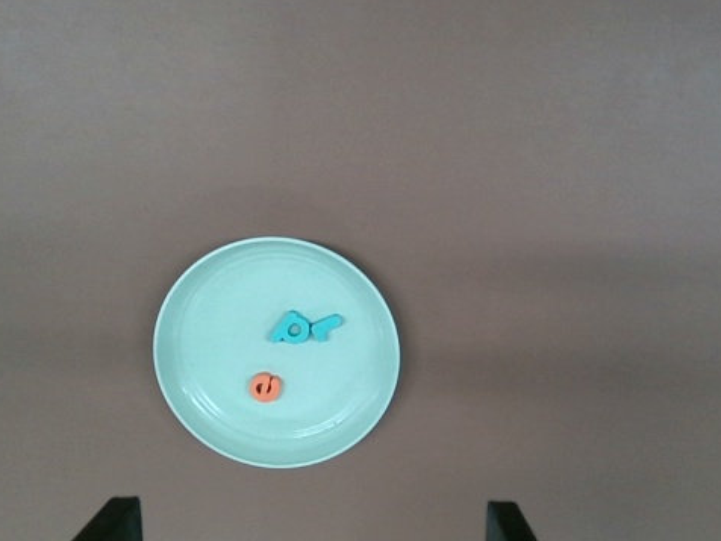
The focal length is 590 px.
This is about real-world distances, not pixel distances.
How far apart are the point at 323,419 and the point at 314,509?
9.6 cm

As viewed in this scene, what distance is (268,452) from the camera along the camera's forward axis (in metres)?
0.50

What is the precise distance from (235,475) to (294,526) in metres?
0.07

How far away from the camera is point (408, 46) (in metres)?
0.44

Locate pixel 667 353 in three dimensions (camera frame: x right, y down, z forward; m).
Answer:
(0.260, 0.071, 0.492)

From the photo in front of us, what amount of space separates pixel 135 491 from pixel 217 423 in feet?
0.37

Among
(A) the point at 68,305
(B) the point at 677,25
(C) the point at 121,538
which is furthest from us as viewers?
(A) the point at 68,305

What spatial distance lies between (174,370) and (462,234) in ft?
0.86

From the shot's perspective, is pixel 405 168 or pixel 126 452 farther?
pixel 126 452

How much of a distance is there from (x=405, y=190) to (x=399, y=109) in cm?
6.1

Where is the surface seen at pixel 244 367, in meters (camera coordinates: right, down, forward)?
(-0.098, 0.082, 0.492)

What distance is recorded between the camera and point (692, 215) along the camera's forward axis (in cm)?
46.8

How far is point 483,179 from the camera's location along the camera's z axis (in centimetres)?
46.3

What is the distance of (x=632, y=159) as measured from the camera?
1.506ft

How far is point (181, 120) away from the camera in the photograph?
1.494 feet

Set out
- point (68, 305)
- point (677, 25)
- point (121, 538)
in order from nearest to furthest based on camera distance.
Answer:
point (121, 538) → point (677, 25) → point (68, 305)

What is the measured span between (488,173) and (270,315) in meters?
0.21

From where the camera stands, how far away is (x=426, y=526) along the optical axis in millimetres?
528

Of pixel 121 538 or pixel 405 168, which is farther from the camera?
pixel 405 168

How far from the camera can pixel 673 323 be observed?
486 millimetres

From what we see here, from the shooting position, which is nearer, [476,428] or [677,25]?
[677,25]

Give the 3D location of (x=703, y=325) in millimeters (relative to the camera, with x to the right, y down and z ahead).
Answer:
(287, 46, 486)

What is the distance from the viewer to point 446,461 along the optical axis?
0.51m
